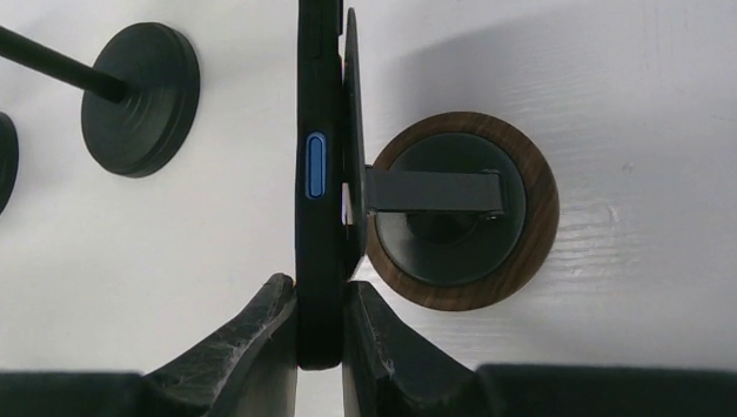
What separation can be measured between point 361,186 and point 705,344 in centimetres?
15.3

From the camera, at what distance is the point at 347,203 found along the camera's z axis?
0.136 metres

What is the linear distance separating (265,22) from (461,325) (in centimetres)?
21.9

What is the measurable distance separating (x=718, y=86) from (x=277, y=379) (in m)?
0.212

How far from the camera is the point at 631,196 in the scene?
0.214 meters

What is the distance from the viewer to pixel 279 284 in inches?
5.25

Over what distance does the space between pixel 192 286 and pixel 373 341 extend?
251mm

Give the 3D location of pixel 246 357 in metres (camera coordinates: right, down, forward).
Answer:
(-0.021, 0.025, 0.084)

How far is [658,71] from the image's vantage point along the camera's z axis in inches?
8.53

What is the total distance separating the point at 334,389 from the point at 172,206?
0.168 meters

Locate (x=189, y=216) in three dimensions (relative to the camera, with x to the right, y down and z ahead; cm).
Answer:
(-11.8, 0.5, 32.6)

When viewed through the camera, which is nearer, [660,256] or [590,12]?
[660,256]

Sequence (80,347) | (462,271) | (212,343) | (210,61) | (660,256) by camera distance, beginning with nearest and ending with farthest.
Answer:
(212,343) < (660,256) < (462,271) < (210,61) < (80,347)

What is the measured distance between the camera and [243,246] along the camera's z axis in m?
0.302

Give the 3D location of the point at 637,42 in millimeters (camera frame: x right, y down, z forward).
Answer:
(112, -69, 222)

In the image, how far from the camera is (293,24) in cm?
30.9

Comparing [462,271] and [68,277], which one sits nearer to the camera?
[462,271]

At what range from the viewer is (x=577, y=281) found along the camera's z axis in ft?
0.715

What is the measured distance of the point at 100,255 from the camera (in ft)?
1.192

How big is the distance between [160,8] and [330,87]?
0.296 m

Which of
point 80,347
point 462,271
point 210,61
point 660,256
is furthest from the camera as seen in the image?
point 80,347

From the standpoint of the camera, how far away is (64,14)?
0.433 meters

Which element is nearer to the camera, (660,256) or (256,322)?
(256,322)
